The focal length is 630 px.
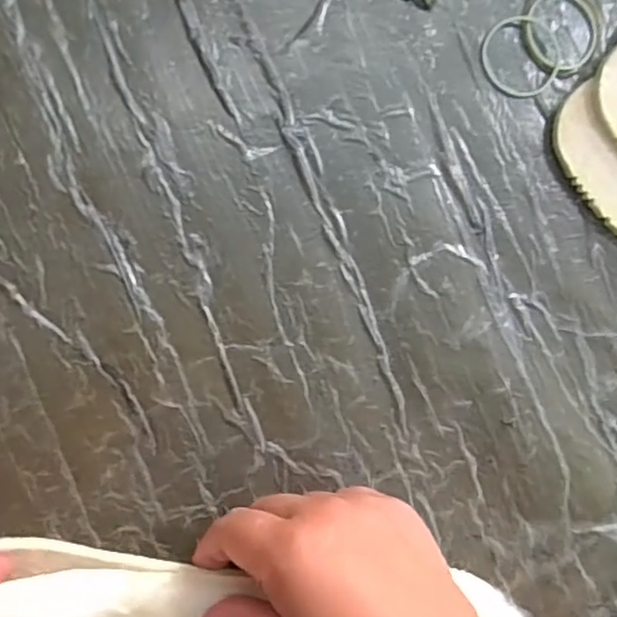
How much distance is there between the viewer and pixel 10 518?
0.295 m

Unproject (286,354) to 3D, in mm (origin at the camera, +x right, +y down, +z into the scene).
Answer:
(-11, 23, 314)

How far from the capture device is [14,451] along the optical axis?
295mm

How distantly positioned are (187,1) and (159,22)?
1.7cm

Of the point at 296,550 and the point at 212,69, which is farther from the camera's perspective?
the point at 212,69

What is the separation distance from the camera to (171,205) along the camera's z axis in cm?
30.5

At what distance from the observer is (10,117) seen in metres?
0.292

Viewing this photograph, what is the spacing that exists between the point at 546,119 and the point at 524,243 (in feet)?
0.219

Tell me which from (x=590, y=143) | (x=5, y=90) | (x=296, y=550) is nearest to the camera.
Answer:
(x=296, y=550)

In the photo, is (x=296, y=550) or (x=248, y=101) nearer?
(x=296, y=550)

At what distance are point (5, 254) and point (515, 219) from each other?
256 mm

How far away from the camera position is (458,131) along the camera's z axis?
0.324 metres

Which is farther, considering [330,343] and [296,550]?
[330,343]

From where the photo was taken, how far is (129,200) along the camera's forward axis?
30.2cm

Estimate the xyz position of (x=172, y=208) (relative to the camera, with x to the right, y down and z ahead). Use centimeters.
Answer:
(-6.6, -4.9, 30.5)

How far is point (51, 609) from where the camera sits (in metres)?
0.260

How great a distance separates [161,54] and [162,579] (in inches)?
9.58

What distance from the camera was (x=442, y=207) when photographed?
323 millimetres

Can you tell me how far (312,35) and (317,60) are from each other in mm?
12

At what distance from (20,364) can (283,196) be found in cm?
14.9

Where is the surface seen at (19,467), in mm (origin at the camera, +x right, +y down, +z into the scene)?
(-135, 74, 295)

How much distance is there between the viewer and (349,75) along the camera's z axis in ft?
1.035

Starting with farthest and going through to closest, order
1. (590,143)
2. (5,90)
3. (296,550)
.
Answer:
(590,143) > (5,90) > (296,550)
